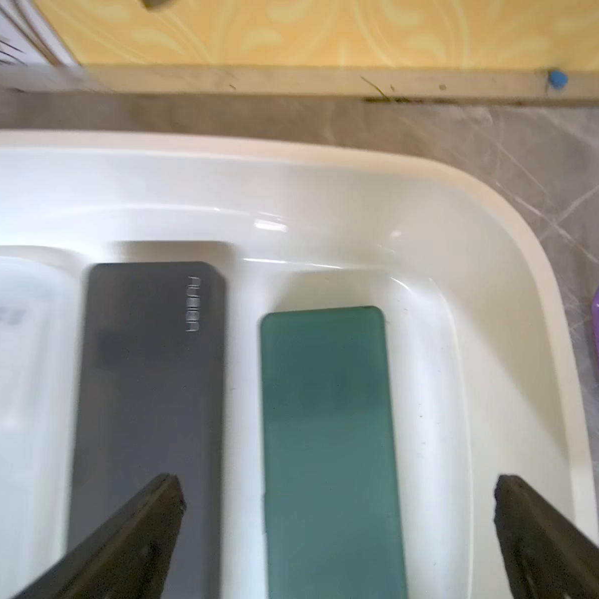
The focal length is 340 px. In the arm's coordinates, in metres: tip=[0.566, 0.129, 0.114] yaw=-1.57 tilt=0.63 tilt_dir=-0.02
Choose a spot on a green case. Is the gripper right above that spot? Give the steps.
Green case: pixel (332, 508)
Spot straight below the gripper: (326, 434)
Gap right in the picture ≈ 0.003 m
Gap up in the picture ≈ -0.033 m
Picture right, in the arm's axes = (cos(yaw), sin(yaw)) = (cos(-1.57), sin(-1.57)) = (0.001, -1.000)
Picture up, in the arm's axes = (-sin(yaw), cos(yaw)) = (1.000, 0.001)
Move = gap right · picture right + gap up · picture up = 0.003 · (0.001, -1.000) + (-0.033) · (1.000, 0.001) = (-0.033, -0.003) m
New position = tip + move = (0.566, 0.129) + (-0.033, -0.003) = (0.533, 0.126) m
Length of the move = √((-0.033)² + (-0.003)²) = 0.033 m
Lined up (within 0.02 m)? 0.033 ≥ 0.02, so no
